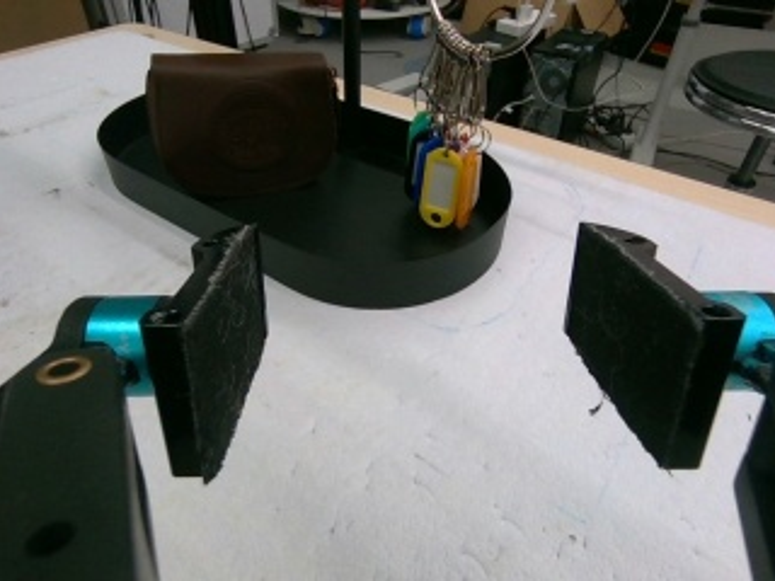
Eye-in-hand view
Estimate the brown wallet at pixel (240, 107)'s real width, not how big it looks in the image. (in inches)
4.2 in.
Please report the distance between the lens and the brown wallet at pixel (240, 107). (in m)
0.302 m.
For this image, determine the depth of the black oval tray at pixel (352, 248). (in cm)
30.4 cm.
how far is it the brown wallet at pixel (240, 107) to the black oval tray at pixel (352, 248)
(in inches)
4.1 in.
